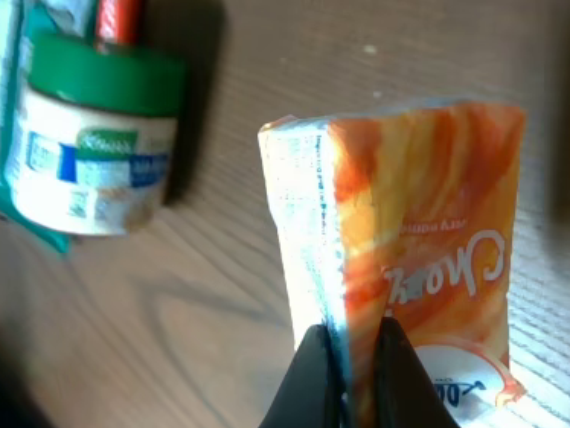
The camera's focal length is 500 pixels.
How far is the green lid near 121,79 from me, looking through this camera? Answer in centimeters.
About 20.6cm from the camera.

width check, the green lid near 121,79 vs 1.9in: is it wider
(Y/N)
N

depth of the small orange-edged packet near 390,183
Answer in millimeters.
Estimated at 81mm.

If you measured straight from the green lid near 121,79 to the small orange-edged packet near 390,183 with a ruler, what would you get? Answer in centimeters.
Straight line: 16.6cm.

